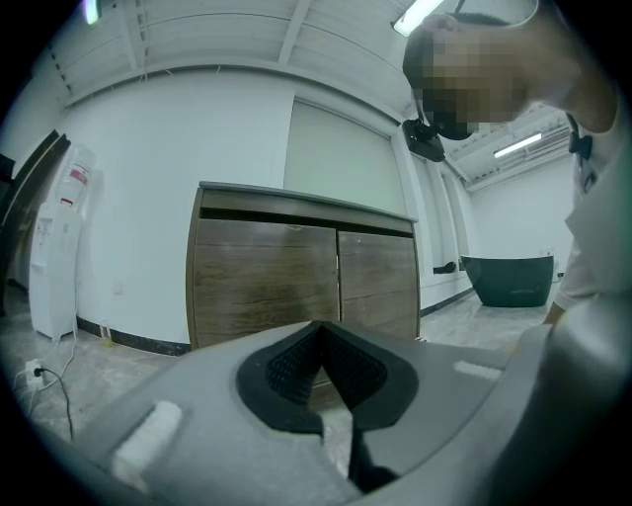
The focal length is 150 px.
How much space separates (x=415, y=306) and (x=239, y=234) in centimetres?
66.7

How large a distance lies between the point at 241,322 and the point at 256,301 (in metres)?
0.060

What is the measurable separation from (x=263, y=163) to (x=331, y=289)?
3.244 feet

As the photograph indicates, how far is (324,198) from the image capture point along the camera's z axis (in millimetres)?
413

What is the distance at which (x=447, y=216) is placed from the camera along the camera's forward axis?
6.488 feet

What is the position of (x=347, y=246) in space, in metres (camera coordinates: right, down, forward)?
(0.087, -0.009, 0.434)

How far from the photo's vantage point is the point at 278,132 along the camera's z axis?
1.011 metres

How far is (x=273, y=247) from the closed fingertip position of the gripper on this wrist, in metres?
0.276

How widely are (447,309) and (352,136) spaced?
2.470 m

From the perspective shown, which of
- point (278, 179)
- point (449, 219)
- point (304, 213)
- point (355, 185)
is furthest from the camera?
point (449, 219)

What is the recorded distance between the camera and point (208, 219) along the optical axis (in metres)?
0.297

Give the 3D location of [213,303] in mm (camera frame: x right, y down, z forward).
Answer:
(-230, 121, 281)

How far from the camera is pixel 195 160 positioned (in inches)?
29.19

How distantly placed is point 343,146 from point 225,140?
3.853 ft

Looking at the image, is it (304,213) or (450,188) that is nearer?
(304,213)

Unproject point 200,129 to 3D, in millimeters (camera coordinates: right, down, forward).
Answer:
(-876, -898, 760)

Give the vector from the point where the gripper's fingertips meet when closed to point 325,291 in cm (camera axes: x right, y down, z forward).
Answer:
(1.3, 5.9, 28.2)

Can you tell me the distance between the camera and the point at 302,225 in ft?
1.281

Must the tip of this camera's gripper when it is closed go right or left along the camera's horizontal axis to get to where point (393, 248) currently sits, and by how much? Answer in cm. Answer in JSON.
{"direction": "right", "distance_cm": 26.8}

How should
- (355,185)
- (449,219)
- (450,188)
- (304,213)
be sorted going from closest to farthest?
1. (304,213)
2. (355,185)
3. (449,219)
4. (450,188)

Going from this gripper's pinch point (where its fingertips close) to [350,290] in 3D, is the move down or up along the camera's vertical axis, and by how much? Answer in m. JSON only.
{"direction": "down", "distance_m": 0.065}

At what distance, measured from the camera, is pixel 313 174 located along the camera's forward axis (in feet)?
4.088

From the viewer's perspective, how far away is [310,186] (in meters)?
1.220

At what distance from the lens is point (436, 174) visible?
2093 mm

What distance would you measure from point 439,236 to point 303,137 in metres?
2.428

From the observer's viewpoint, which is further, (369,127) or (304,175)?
(369,127)
